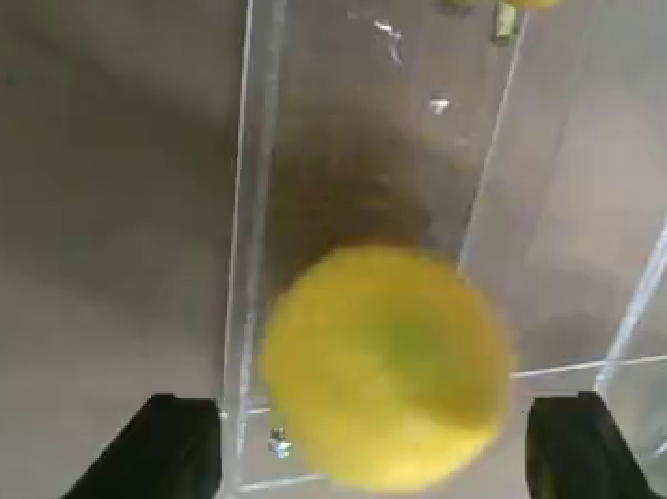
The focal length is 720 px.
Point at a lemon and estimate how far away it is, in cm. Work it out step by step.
Location: (388, 360)
Edges: (285, 424), (490, 307)
Span in pixels = √((490 - 285)² + (424 - 307)²) = 236 px
Real span ≈ 5.7 cm
Distance from the camera = focal length · real span / span in pixels = 720 · 5.7 / 236 = 17.4 cm
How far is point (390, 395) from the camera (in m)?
0.161
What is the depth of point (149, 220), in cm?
18.9
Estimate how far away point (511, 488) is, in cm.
32.8
